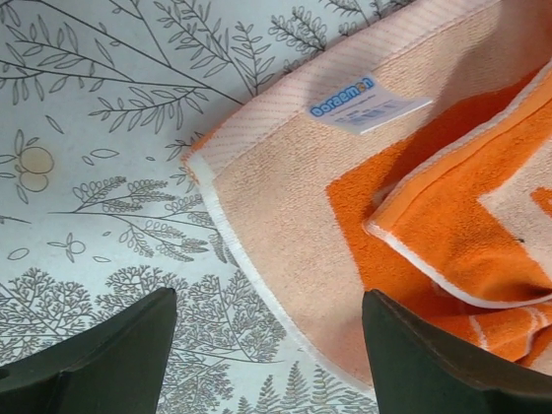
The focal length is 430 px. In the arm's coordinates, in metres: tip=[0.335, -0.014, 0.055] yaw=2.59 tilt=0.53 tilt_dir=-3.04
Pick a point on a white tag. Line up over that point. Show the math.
White tag: at (362, 107)
Going straight down, the gripper lands at: (224, 233)
Gap right in the picture ≈ 0.057 m
Gap up in the picture ≈ 0.051 m
Picture right, in the arm's axes = (cos(yaw), sin(yaw)) = (cos(2.59), sin(2.59)) = (-0.852, 0.524)
Picture up, in the arm's axes = (-sin(yaw), cos(yaw)) = (-0.524, -0.852)
Move = gap right * picture right + gap up * picture up = 0.057 * (-0.852, 0.524) + 0.051 * (-0.524, -0.852) = (-0.075, -0.014) m
Goal = tip + move = (0.335, -0.014) + (-0.075, -0.014) = (0.260, -0.028) m
Length of the move = sqrt((-0.075)^2 + (-0.014)^2) = 0.076 m
Lined up to begin with (within 0.02 m)? 0.076 >= 0.02, so no
